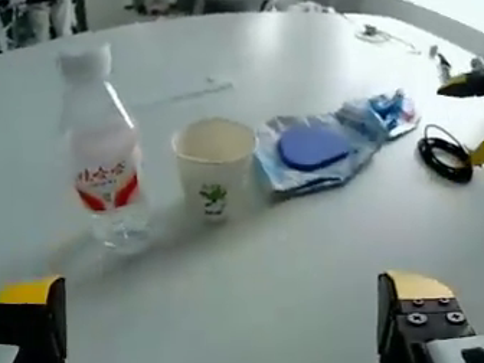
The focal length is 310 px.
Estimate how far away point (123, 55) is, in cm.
68.2
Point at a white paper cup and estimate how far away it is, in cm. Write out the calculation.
Location: (213, 149)
Edges: (214, 118), (214, 221)
Size in the image = 221 - 118 = 103 px
Real size ~ 9.6 cm
Distance = focal length * real size / size in the image = 310 * 9.6 / 103 = 28.9 cm
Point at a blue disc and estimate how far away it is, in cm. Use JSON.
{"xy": [308, 149], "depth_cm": 36.8}
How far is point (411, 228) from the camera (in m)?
0.279
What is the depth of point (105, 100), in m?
0.183
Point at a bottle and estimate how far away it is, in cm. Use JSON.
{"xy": [101, 133], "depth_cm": 18.3}
